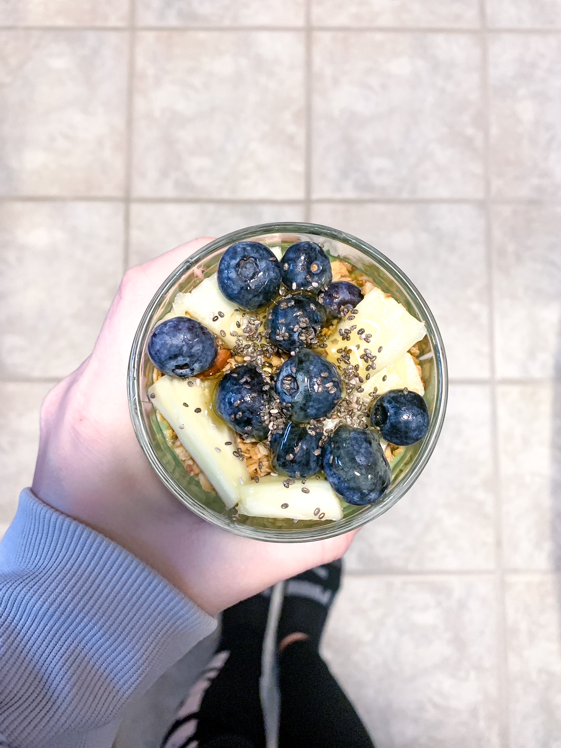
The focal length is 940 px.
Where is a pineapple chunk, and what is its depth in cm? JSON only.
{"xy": [202, 432], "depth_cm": 23.4}
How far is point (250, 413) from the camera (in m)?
0.225
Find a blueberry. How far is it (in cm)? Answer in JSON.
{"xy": [356, 465], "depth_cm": 22.3}
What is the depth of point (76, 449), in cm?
29.1
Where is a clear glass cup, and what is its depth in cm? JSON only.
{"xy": [169, 456], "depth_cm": 24.8}
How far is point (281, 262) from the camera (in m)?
0.236
